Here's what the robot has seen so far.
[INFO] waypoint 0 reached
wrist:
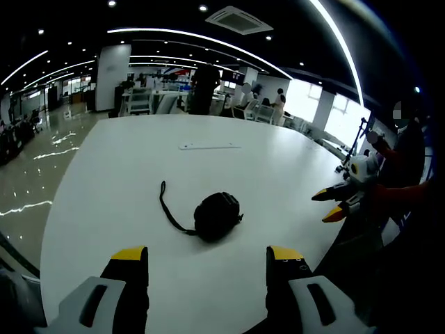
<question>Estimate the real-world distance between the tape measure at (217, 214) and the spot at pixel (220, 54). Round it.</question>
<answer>Approximately 262 in.</answer>
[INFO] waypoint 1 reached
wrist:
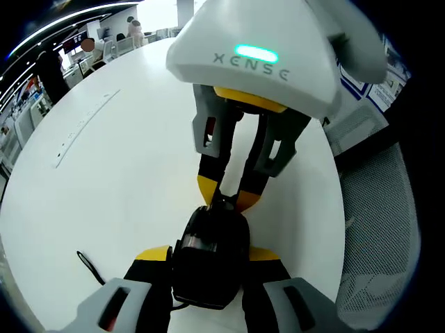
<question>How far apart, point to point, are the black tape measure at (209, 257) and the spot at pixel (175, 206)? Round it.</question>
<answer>That's roughly 4 in.</answer>
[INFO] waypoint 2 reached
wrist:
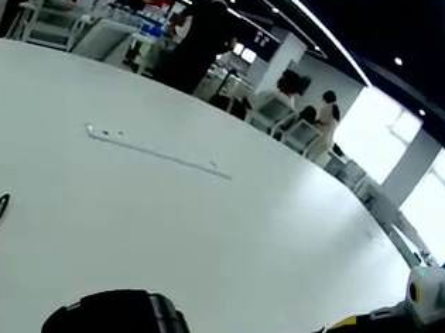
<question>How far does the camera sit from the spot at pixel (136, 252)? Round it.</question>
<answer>11 in from the camera.</answer>
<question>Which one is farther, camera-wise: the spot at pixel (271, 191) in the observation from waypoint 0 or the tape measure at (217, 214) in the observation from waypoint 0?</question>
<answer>The spot at pixel (271, 191) in the observation from waypoint 0 is further away.</answer>
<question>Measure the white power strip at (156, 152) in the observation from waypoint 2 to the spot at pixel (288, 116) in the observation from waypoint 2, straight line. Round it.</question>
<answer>About 115 in, straight-line.</answer>
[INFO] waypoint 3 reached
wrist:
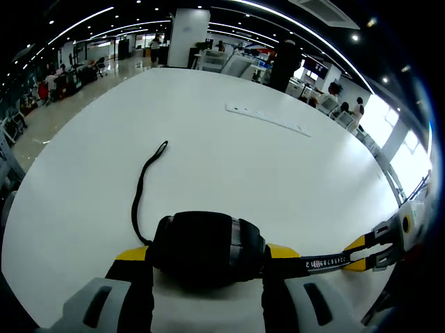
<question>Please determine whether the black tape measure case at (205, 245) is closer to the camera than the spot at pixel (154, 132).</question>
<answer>yes</answer>
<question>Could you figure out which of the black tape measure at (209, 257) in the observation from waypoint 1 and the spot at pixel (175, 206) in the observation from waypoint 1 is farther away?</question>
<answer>The spot at pixel (175, 206) in the observation from waypoint 1, it's more distant.</answer>
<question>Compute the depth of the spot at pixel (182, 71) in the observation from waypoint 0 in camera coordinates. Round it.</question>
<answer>It's about 208 in away.</answer>
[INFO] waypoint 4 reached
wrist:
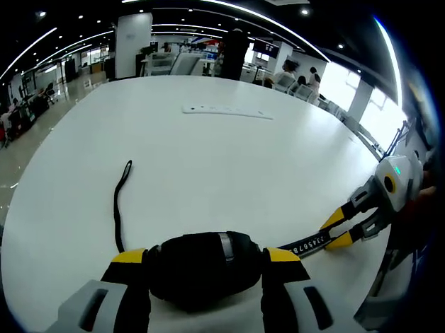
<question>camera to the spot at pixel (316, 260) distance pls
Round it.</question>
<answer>It's 6 in away.</answer>
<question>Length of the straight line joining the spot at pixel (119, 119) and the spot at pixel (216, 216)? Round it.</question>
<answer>Around 13 in, point to point.</answer>
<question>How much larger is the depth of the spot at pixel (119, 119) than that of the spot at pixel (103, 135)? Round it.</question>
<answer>Roughly 2 in farther from the camera.</answer>
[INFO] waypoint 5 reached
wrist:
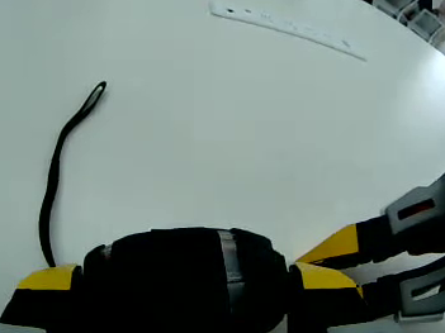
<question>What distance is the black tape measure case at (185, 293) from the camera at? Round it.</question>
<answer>About 3 in from the camera.</answer>
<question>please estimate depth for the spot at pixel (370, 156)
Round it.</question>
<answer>I'd estimate 11 in.</answer>
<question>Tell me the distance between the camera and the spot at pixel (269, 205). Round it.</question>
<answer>The spot at pixel (269, 205) sits about 8 in away.</answer>
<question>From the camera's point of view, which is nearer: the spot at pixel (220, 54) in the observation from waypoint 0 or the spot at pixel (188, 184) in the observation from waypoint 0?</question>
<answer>That would be the spot at pixel (188, 184) in the observation from waypoint 0.</answer>
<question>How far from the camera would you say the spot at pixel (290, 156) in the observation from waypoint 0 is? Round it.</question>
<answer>That's 30 in.</answer>
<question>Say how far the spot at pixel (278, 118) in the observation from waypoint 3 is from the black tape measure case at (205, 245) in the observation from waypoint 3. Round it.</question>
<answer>About 19 in, straight-line.</answer>
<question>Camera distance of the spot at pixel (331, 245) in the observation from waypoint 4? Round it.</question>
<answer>It's 7 in away.</answer>
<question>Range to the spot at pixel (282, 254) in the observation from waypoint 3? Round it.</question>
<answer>Roughly 3 in from the viewpoint.</answer>
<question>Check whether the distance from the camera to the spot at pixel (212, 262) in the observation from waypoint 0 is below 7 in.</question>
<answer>no</answer>
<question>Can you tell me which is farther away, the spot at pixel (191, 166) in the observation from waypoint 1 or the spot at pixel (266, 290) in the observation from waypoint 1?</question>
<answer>Farther: the spot at pixel (191, 166) in the observation from waypoint 1</answer>
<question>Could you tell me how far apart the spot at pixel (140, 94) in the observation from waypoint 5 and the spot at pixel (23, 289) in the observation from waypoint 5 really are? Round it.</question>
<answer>Around 7 in, point to point.</answer>
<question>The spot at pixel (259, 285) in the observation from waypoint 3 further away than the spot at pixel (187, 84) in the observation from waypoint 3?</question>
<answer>no</answer>
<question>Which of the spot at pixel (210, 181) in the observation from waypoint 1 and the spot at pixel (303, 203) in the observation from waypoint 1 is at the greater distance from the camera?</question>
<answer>I'd go with the spot at pixel (303, 203) in the observation from waypoint 1.</answer>
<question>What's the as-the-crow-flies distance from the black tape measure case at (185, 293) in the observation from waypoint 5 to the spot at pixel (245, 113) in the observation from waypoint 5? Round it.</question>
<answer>They're about 8 in apart.</answer>
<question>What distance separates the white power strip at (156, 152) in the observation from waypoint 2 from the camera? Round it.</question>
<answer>About 20 in from the camera.</answer>
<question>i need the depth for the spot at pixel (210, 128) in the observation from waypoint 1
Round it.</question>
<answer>Estimated at 4 in.</answer>
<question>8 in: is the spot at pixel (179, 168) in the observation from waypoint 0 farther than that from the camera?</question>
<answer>yes</answer>
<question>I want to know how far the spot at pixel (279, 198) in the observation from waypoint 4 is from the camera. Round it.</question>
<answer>Around 9 in.</answer>
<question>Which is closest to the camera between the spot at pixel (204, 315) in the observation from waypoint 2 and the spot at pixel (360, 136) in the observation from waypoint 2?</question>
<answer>Closer: the spot at pixel (204, 315) in the observation from waypoint 2</answer>
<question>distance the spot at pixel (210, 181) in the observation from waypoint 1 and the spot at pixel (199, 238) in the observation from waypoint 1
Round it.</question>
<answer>About 3 in.</answer>
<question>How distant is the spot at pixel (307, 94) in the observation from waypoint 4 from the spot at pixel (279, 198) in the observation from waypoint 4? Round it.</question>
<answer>Around 140 in, point to point.</answer>
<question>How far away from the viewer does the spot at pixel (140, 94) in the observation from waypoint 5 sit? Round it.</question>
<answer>The spot at pixel (140, 94) in the observation from waypoint 5 sits about 9 in away.</answer>
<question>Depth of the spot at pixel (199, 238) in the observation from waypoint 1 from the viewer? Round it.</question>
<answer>The camera is 3 in from the spot at pixel (199, 238) in the observation from waypoint 1.</answer>
